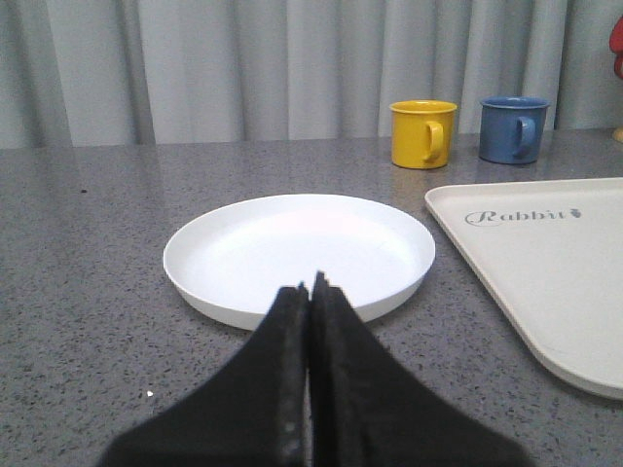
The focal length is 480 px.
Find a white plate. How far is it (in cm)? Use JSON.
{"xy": [292, 247], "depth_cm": 36.7}
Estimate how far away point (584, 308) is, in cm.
27.4
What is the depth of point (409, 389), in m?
0.07
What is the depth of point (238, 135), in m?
0.70
